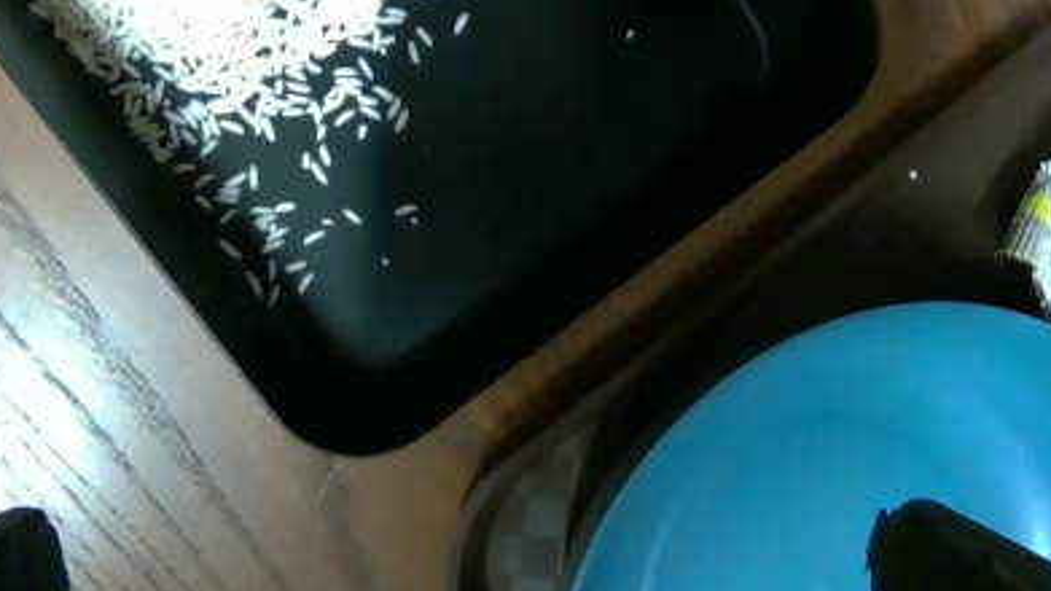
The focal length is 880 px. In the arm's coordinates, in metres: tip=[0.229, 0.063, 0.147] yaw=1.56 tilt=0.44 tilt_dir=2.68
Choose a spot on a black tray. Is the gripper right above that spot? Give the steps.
Black tray: at (662, 55)
Where the gripper would land: (349, 325)
Offset right in the picture ≈ 0.091 m
Offset up in the picture ≈ 0.080 m
Picture right, in the arm's axes = (cos(yaw), sin(yaw)) = (cos(1.56), sin(1.56)) = (0.011, 1.000)
Picture up, in the arm's axes = (-sin(yaw), cos(yaw)) = (-1.000, 0.011)
Move = offset right × picture right + offset up × picture up = 0.091 × (0.011, 1.000) + 0.080 × (-1.000, 0.011) = (-0.079, 0.092) m
New position = tip + move = (0.229, 0.063) + (-0.079, 0.092) = (0.150, 0.155) m
Distance to move = √((-0.079)² + 0.092²) = 0.121 m
Lined up (within 0.02 m)? 0.121 ≥ 0.02, so no
